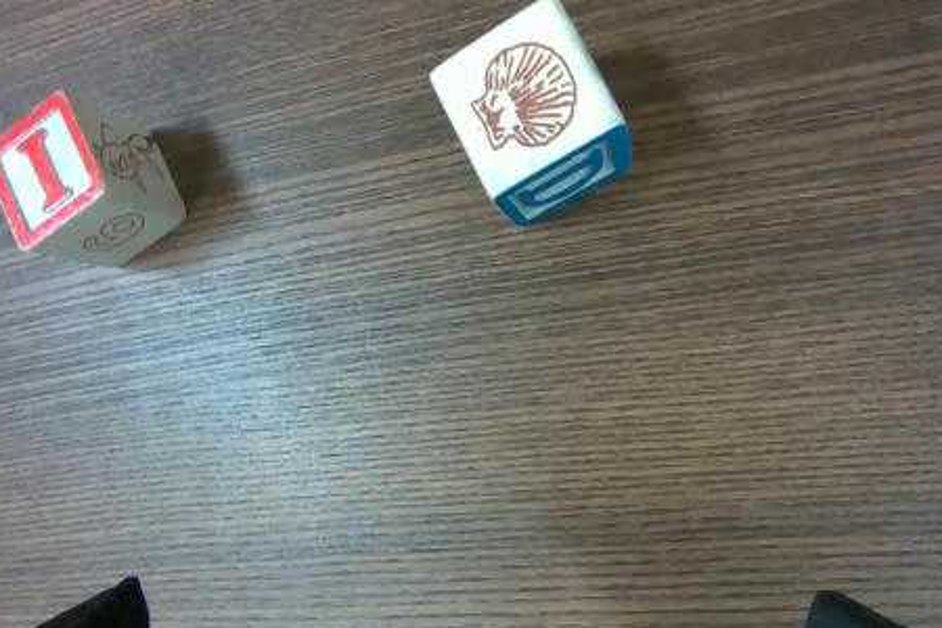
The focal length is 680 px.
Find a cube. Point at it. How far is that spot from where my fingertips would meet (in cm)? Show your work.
Where the fingertips would meet: pixel (473, 623), depth ≈ 9.5 cm
Cube: pixel (74, 164), depth ≈ 16.3 cm
Forward = object depth − fingertip depth = 16.3 − 9.5 = 6.8 cm
Right of the fingertips ≈ -9.7 cm
Down from the fingertips ≈ -8.6 cm
Total distance = √(forward² + right² + down²) = √(6.8² + (-9.7)² + (-8.6)²) = 14.6 cm
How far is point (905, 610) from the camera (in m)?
0.142
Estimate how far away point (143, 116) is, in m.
0.194
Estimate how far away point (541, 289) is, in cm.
16.3
